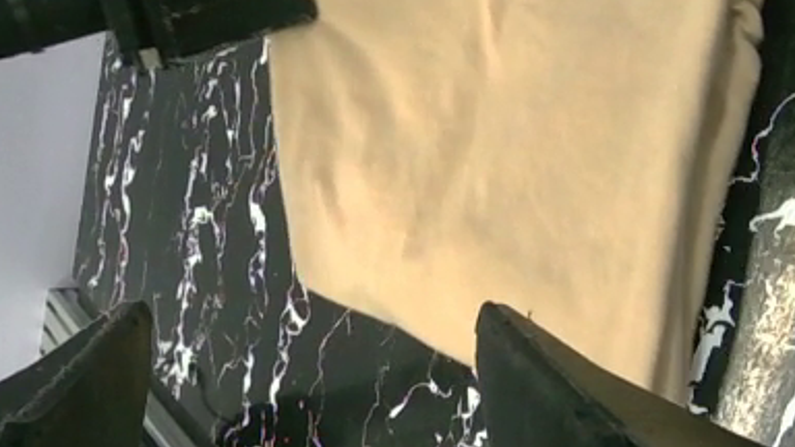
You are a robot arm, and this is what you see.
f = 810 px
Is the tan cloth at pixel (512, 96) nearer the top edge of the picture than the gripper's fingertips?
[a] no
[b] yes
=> b
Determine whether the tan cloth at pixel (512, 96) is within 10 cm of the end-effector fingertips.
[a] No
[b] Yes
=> a
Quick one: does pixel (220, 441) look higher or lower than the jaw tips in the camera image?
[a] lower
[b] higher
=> a
